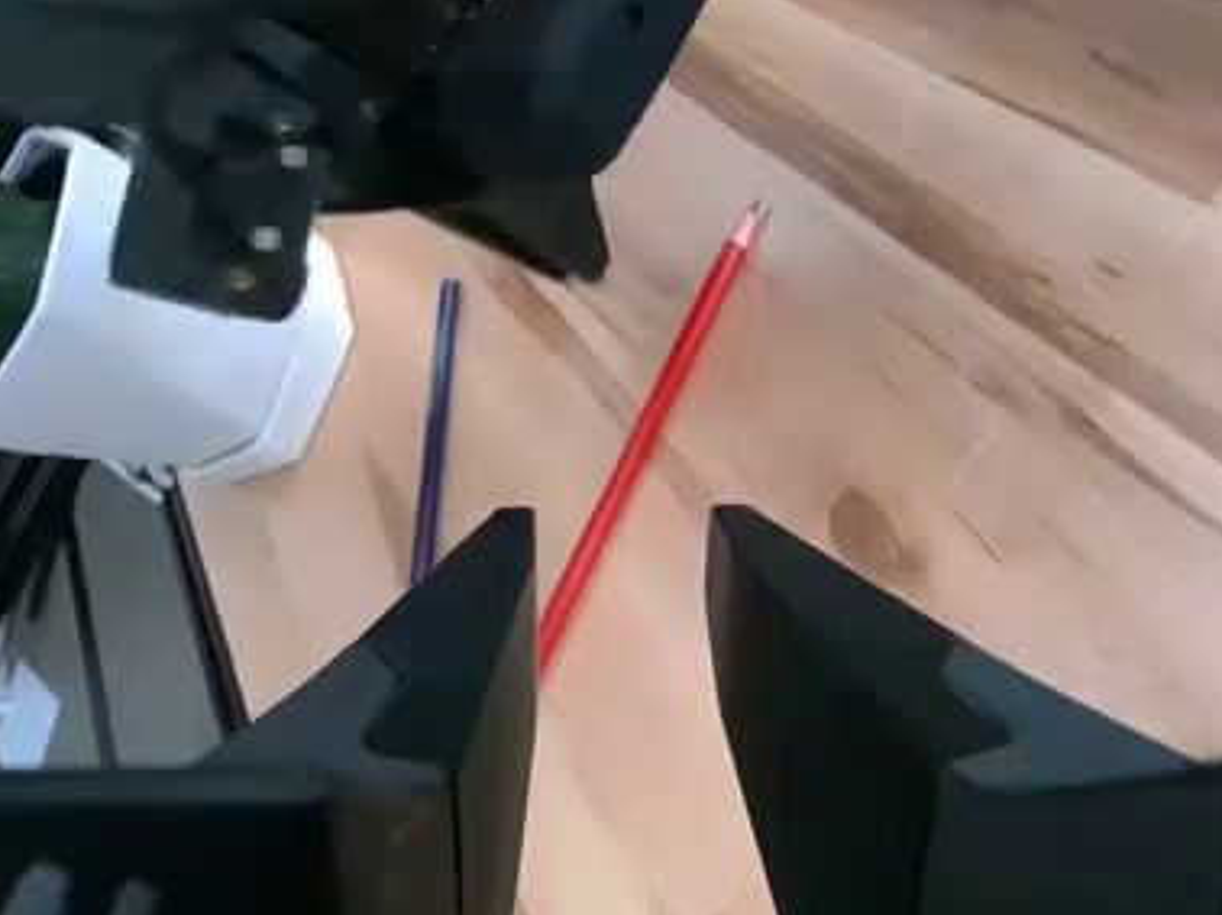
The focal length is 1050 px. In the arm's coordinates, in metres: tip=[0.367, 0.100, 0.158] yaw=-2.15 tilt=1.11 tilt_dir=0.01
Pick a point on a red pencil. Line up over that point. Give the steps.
Red pencil: pixel (725, 269)
Going straight down, the gripper lands at: (1207, 721)
Gap right in the image ≈ -0.096 m
Gap up in the image ≈ 0.147 m
Image right, in the arm's axes = (cos(yaw), sin(yaw)) = (cos(-2.15), sin(-2.15)) = (-0.547, -0.837)
Image up, in the arm's axes = (-sin(yaw), cos(yaw)) = (0.837, -0.547)
Move = gap right × image right + gap up × image up = -0.096 × (-0.547, -0.837) + 0.147 × (0.837, -0.547) = (0.176, 0.000) m
Target = tip + move = (0.367, 0.100) + (0.176, 0.000) = (0.543, 0.100) m
Distance to move = √(0.176² + 0.000²) = 0.176 m
Lined up already (within 0.02 m)? 0.176 ≥ 0.02, so no
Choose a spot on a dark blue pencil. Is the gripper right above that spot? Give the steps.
Dark blue pencil: pixel (454, 289)
Going straight down, the gripper lands at: (1207, 721)
Gap right in the image ≈ -0.229 m
Gap up in the image ≈ 0.198 m
Image right, in the arm's axes = (cos(yaw), sin(yaw)) = (cos(-2.15), sin(-2.15)) = (-0.547, -0.837)
Image up, in the arm's axes = (-sin(yaw), cos(yaw)) = (0.837, -0.547)
Move = gap right × image right + gap up × image up = -0.229 × (-0.547, -0.837) + 0.198 × (0.837, -0.547) = (0.291, 0.083) m
Target = tip + move = (0.367, 0.100) + (0.291, 0.083) = (0.658, 0.183) m
Distance to move = √(0.291² + 0.083²) = 0.303 m
Lined up (within 0.02 m)? 0.303 ≥ 0.02, so no
